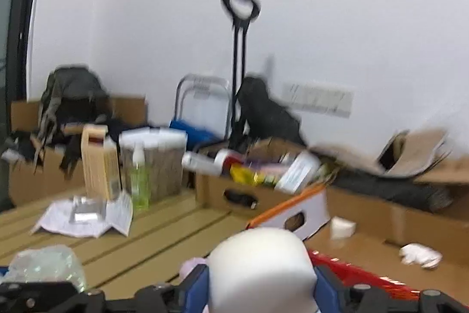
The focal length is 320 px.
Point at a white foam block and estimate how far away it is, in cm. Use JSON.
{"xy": [261, 289], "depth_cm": 11.9}
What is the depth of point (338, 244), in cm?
50.4
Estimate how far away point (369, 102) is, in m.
0.98
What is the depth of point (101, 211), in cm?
54.0
